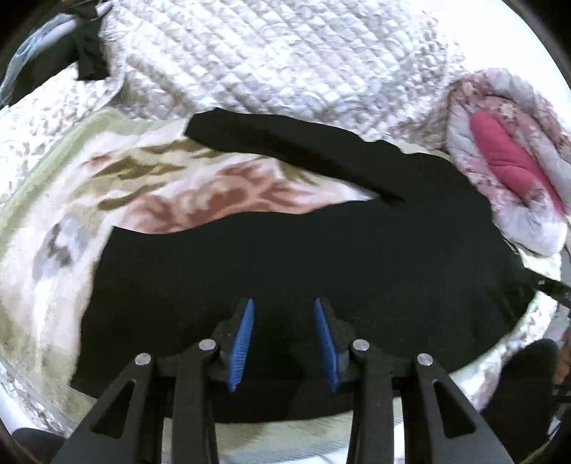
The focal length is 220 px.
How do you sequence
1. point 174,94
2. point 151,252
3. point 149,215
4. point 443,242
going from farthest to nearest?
point 174,94, point 443,242, point 149,215, point 151,252

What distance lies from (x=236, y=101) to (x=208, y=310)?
0.41m

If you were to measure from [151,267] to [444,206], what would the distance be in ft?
1.26

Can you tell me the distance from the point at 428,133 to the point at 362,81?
0.885 feet

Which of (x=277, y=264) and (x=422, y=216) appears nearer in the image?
(x=277, y=264)

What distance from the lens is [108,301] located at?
12.7cm

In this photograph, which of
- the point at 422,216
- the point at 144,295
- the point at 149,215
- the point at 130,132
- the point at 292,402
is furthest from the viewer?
the point at 130,132

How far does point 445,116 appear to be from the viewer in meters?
0.41

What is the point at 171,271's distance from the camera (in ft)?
0.51

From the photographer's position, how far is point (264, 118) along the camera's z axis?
30.5 cm

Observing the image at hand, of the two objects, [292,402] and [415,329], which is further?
[415,329]

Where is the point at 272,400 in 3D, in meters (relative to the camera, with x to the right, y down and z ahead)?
(-0.006, 0.098, 0.114)

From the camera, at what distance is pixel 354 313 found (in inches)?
6.19

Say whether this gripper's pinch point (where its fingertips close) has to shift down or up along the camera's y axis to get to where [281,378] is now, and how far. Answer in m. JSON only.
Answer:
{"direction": "down", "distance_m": 0.050}

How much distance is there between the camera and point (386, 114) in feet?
1.38

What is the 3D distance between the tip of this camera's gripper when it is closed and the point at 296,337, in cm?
3.1

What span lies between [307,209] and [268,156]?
11.9 cm

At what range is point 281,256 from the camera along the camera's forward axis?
18.2cm

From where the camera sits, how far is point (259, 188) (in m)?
0.24

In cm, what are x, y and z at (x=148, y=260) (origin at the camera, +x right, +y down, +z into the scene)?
(-11.0, 1.2, 15.8)

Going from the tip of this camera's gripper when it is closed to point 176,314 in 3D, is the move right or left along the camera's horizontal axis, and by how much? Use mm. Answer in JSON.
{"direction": "left", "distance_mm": 74}

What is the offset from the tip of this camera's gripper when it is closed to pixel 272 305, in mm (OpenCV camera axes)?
(-7, 8, 21)

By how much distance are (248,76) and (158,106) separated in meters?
0.20

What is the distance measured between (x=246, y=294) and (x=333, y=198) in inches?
6.59

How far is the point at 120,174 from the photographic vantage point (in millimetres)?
202

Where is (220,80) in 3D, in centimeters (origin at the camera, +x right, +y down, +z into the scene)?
(-12.5, -33.0, 33.7)
